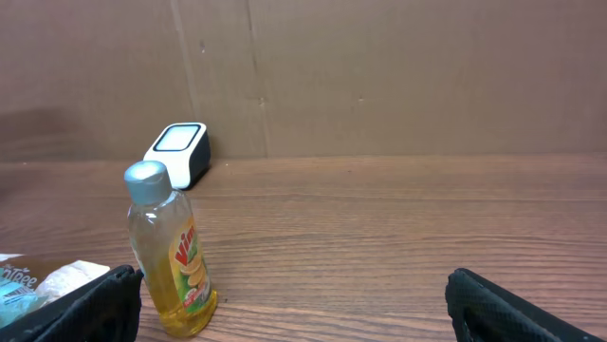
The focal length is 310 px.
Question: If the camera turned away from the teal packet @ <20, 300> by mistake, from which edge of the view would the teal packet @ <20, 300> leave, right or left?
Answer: left

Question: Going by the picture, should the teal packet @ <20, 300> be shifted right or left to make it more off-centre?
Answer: left

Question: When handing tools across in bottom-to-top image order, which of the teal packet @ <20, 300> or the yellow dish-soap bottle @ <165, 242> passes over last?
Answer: the yellow dish-soap bottle

